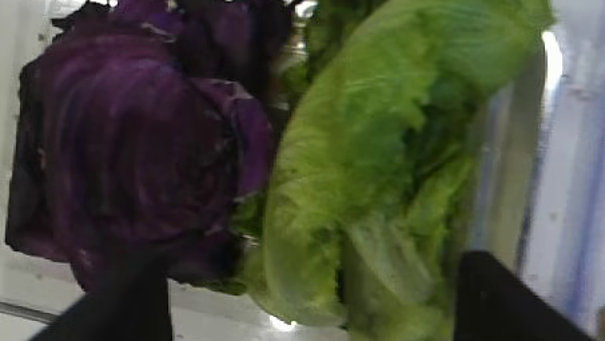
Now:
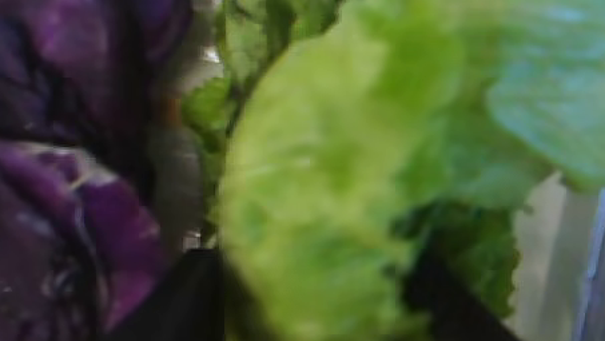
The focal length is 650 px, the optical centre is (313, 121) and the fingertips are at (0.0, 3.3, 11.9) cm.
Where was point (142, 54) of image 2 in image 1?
[264, 44]
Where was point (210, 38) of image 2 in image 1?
[299, 39]
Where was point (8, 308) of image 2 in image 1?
[192, 163]
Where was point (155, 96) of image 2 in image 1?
[268, 71]
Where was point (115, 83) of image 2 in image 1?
[251, 58]
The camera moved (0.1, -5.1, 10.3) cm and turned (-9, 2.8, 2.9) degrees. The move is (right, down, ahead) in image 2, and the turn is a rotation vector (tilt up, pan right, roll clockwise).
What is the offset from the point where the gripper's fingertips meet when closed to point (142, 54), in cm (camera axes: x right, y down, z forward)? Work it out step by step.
In image 1: (264, 44)
Lens distortion: small
Corrected for the turn = (264, 44) rotated by (9, -2.8, -2.9) degrees = (223, -60)
Shift in y = -60 - 54 = -114 px
Pixels from centre = -60 - 121 = -181 px
Depth = (focal length * move down - pixels from centre * move ahead) / shift = (650 * (-5.1) - (-181) * 10.3) / (-114) = (-3315 - (-1864.3)) / (-114) = -1450.7 / (-114) = 12.7 cm
Right of the camera = (x - centre x) * depth / focal length = (142 - 313) * 12.7 / 650 = -3.3 cm
Down from the camera = (y - centre y) * depth / focal length = (54 - 121) * 12.7 / 650 = -1.3 cm
From the fingertips = (right, down, depth) - fingertips = (-3.3, -1.3, 12.7) - (0.0, 3.3, 11.9) = (-3.3, -4.6, 0.8) cm
Would the fingertips close on that exact spot? no
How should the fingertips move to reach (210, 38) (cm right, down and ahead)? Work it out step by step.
In image 1: (299, 39)
Lens distortion: small
Corrected for the turn = (299, 39) rotated by (9, -2.8, -2.9) degrees = (259, -66)
Shift in y = -66 - 38 = -104 px
Pixels from centre = -66 - 121 = -187 px
Depth = (focal length * move down - pixels from centre * move ahead) / shift = (650 * (-5.1) - (-187) * 10.3) / (-104) = (-3315 - (-1926.1)) / (-104) = -1388.9 / (-104) = 13.4 cm
Right of the camera = (x - centre x) * depth / focal length = (210 - 313) * 13.4 / 650 = -2.1 cm
Down from the camera = (y - centre y) * depth / focal length = (38 - 121) * 13.4 / 650 = -1.7 cm
From the fingertips = (right, down, depth) - fingertips = (-2.1, -1.7, 13.4) - (0.0, 3.3, 11.9) = (-2.1, -5.0, 1.5) cm
Would the fingertips close on that exact spot? no
